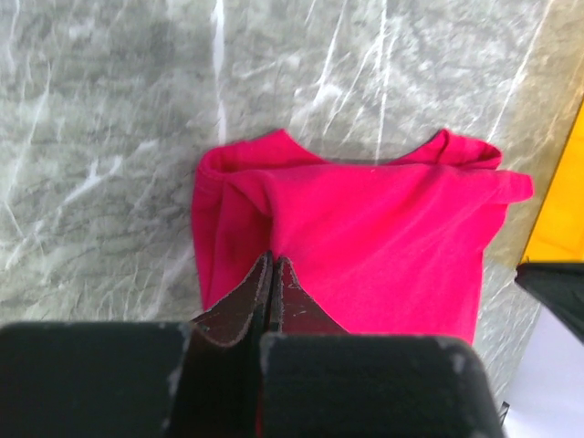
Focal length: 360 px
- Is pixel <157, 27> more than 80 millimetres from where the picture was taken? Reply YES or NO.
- YES
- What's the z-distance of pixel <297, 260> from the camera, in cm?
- 18.8 centimetres, roughly.
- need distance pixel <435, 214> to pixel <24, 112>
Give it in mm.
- Best guess: 232 millimetres.
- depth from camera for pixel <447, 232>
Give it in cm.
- Roughly 27.4 centimetres from the viewpoint.
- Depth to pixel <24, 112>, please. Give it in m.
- About 0.120 metres from the camera.
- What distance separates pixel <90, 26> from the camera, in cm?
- About 12.2 centimetres.
